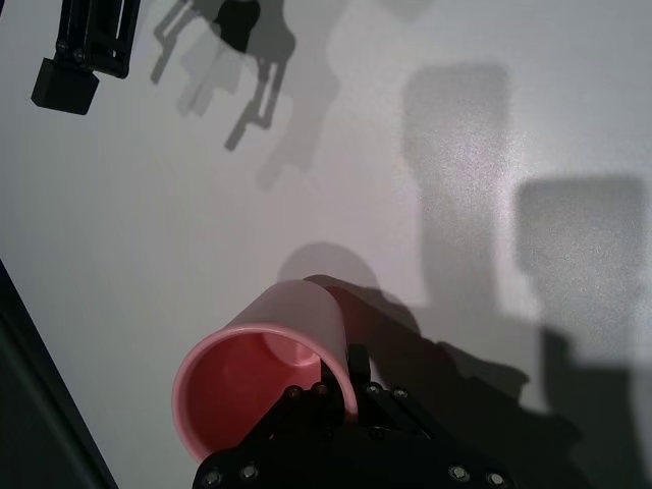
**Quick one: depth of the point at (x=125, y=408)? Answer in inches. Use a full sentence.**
The point at (x=125, y=408) lies at roughly 13.3 inches from the camera.

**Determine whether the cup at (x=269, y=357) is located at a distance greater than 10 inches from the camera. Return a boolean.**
false

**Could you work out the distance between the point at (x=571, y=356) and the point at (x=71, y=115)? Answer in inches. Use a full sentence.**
The segment joining the point at (x=571, y=356) and the point at (x=71, y=115) has a length of 15.3 inches.

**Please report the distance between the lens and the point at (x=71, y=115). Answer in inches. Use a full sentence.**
In camera coordinates, the point at (x=71, y=115) has a depth of 12.9 inches.

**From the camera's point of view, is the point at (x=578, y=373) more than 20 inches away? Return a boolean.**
false

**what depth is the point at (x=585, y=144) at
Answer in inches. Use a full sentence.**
The distance from the camera to the point at (x=585, y=144) is 7.0 inches.

